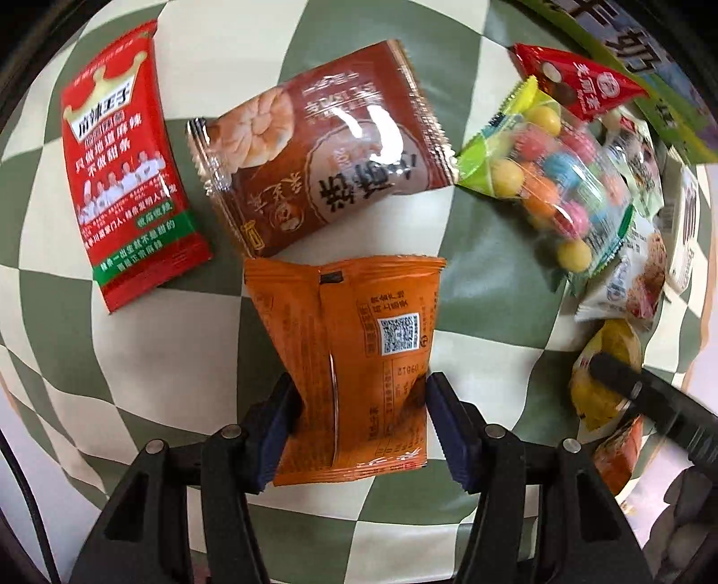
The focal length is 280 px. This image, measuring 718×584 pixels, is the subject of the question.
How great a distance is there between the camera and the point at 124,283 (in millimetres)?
90

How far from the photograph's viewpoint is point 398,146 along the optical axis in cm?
8.6

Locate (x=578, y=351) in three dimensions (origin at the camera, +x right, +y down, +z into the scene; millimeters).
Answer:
(135, 28, 130)

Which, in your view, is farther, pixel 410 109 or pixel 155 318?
pixel 155 318

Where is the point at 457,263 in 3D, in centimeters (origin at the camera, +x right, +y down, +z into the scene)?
(4.0, -1.7, 10.7)

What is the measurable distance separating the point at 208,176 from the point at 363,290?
0.071 meters

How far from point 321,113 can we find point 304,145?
0.014 meters

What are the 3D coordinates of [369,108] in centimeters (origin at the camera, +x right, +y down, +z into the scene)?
(0.3, -7.0, 8.1)

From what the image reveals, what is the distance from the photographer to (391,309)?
9.6 centimetres

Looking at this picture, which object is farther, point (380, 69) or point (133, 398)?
point (133, 398)

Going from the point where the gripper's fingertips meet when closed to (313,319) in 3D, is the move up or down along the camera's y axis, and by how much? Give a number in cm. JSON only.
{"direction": "up", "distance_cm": 3.0}

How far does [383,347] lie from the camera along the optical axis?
0.099m

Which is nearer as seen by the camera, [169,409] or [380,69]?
[380,69]

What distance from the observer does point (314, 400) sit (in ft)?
0.314

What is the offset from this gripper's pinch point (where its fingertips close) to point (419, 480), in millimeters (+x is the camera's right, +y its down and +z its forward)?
(36, 74, 13)

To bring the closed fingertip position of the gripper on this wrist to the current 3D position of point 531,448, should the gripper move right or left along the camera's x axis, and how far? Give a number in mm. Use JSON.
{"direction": "right", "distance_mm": 52}

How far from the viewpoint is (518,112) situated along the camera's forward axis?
0.084 meters

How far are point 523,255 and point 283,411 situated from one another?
0.389 feet

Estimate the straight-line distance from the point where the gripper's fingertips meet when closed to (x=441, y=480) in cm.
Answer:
9.4

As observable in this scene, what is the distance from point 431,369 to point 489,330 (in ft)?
0.108

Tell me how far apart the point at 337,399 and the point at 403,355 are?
0.030 meters

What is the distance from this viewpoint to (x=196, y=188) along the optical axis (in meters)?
0.090

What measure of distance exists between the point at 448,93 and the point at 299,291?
9.6cm

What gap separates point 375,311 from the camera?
0.096m

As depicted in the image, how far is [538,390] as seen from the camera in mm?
135
